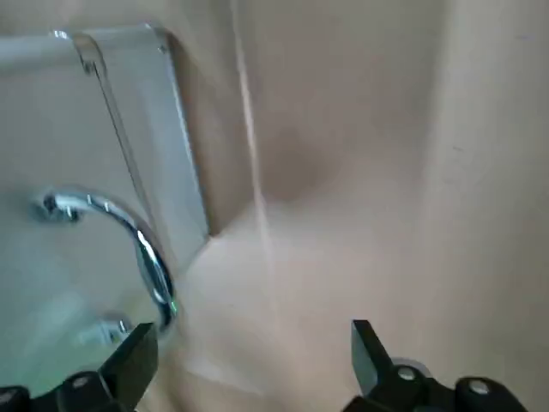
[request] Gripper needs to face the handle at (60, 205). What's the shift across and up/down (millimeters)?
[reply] left: 142 mm / up: 47 mm
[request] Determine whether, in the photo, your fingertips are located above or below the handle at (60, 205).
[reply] below
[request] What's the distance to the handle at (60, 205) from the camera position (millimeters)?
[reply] around 231 mm
